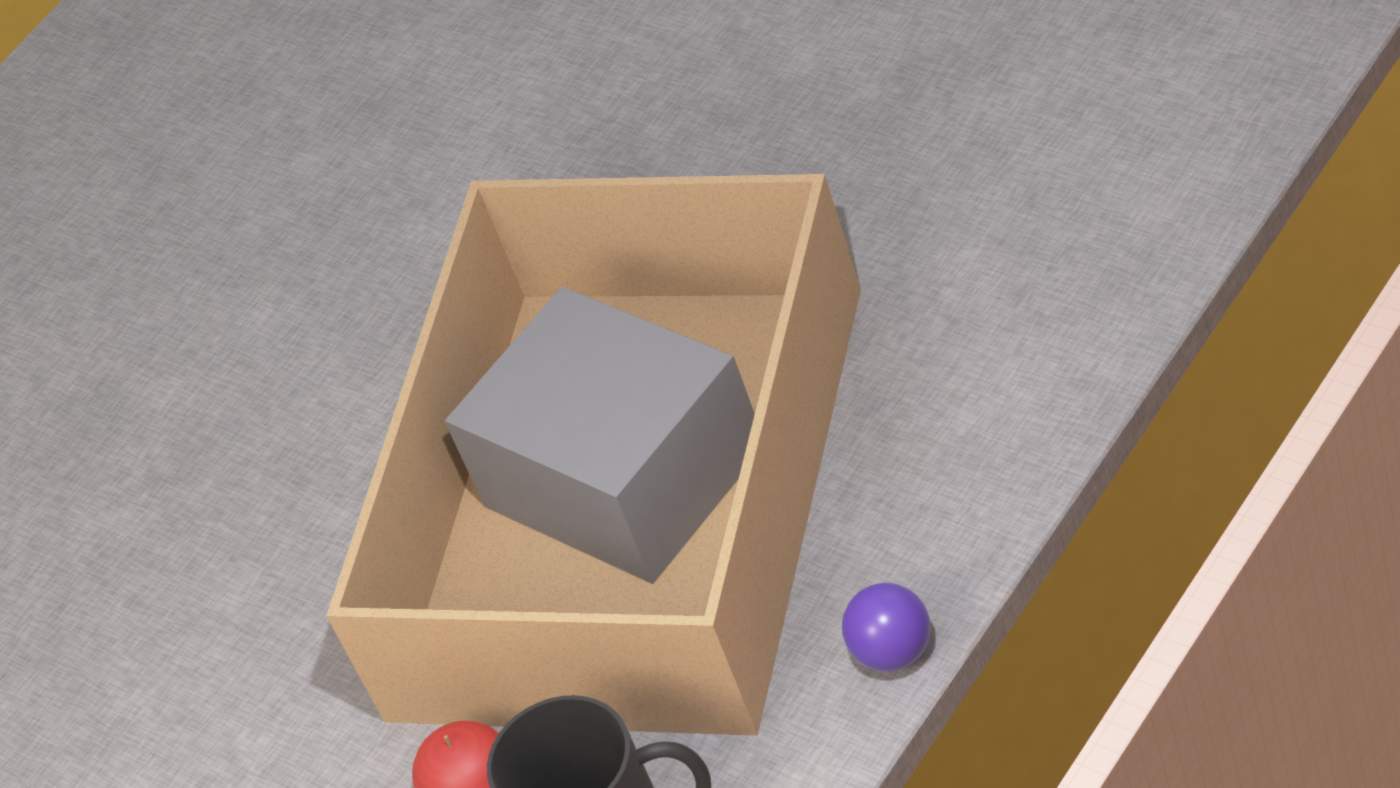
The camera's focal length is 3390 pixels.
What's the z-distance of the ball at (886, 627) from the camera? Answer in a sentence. The camera is separated from the ball at (886, 627) by 2.14 m.
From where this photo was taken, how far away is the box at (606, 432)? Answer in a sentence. From the lens, the box at (606, 432) is about 2.24 m away.
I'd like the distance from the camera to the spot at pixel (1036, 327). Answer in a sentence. From the lens, the spot at pixel (1036, 327) is about 2.34 m away.
